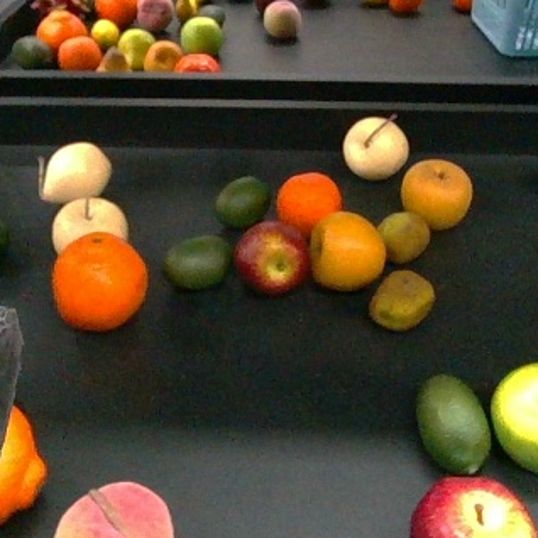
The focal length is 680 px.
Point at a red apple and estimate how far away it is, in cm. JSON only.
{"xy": [472, 530], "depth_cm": 45.2}
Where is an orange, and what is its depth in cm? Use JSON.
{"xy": [100, 276], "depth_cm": 66.6}
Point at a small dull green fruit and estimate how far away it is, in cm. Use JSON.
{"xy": [405, 295], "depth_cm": 69.4}
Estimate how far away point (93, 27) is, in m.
1.408
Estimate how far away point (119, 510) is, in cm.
46.2
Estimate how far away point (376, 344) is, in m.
0.683
